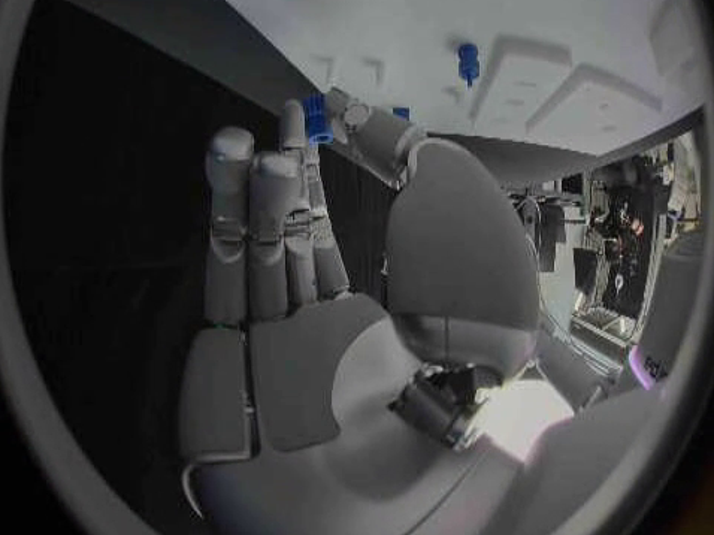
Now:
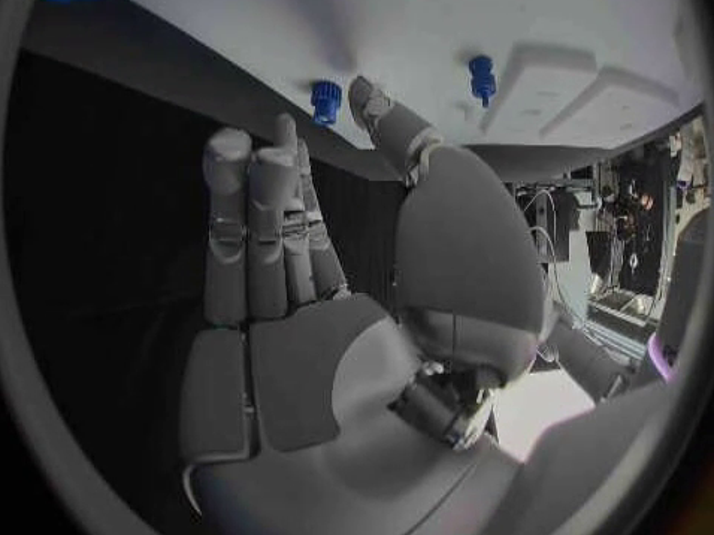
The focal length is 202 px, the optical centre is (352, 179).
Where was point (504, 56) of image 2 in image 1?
[488, 45]
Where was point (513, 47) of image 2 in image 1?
[495, 37]
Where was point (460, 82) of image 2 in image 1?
[449, 67]
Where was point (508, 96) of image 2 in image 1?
[492, 83]
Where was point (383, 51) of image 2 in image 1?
[381, 30]
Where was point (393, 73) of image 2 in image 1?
[389, 52]
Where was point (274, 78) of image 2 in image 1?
[283, 45]
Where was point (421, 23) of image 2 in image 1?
[415, 8]
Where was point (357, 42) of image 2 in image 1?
[360, 19]
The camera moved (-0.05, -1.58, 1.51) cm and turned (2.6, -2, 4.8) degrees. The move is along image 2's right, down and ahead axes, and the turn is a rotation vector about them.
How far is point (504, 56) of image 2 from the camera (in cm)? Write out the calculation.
Same point in image 1: (488, 45)
Lens distortion: too large to triangulate
Estimated depth ≈ 8.4 cm
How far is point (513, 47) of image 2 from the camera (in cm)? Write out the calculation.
Same point in image 1: (495, 37)
Lens distortion: too large to triangulate
Estimated depth ≈ 7.6 cm
